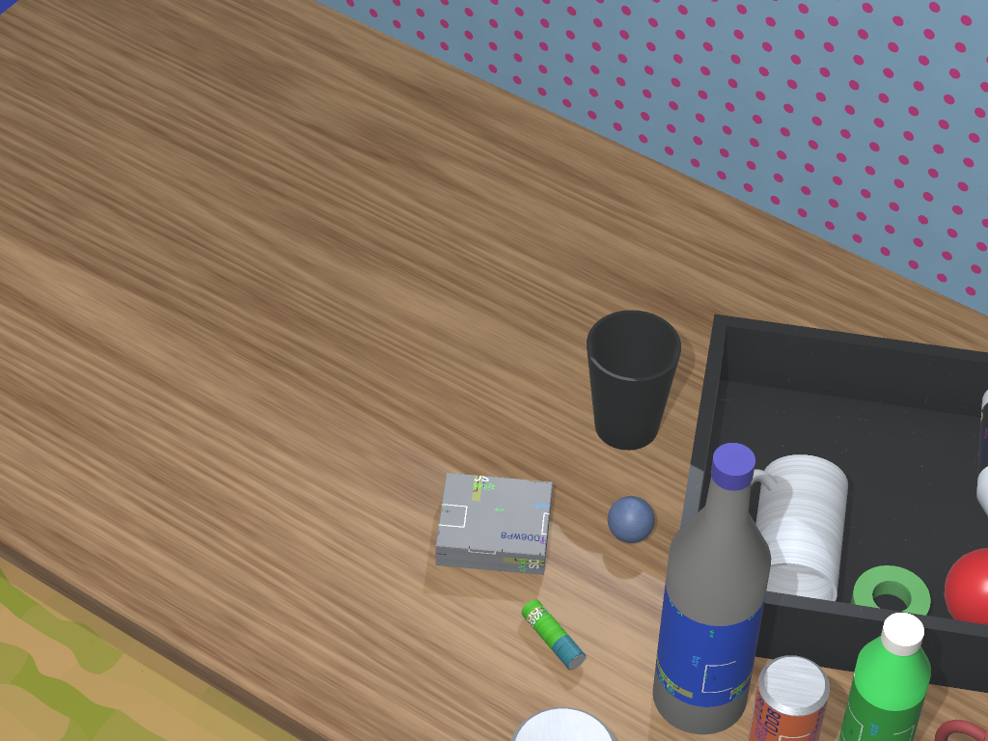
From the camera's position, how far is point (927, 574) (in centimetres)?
196.2

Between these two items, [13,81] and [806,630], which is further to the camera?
[13,81]

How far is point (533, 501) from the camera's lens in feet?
6.476

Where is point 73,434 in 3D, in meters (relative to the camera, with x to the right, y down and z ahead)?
(-0.367, 0.056, 2.051)

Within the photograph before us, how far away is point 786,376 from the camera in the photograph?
6.825ft

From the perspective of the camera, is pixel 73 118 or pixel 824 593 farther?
pixel 73 118

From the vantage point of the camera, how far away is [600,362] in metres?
2.032

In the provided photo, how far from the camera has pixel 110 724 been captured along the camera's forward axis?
2.726 metres

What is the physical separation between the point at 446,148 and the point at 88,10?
16.63 inches

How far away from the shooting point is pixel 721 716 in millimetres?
1843

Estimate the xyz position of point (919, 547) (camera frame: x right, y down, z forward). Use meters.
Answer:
(0.359, 0.149, 1.980)

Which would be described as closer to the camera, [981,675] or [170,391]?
[981,675]

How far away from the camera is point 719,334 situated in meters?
2.038

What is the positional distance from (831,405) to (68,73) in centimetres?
84.4

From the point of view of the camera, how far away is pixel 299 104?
233.3cm

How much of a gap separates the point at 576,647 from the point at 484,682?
0.079 metres

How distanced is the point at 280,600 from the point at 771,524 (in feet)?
1.341
